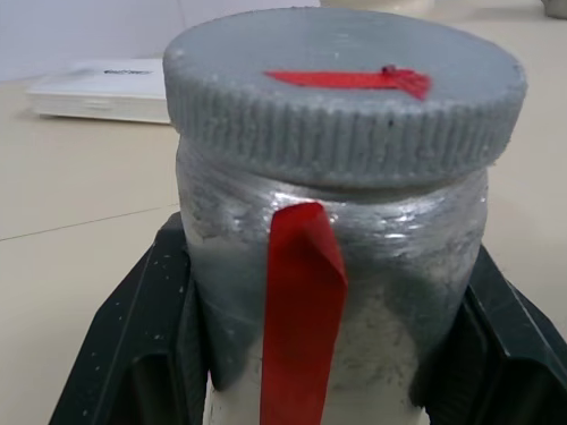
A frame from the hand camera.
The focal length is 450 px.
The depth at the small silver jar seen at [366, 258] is 6 centimeters.
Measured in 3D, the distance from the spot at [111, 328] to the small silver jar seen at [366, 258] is 4 centimeters.
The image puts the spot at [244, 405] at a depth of 7 centimeters.
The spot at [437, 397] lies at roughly 7 centimeters from the camera.
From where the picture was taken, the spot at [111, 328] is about 6 centimeters away.
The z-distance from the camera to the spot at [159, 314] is 6 centimeters.
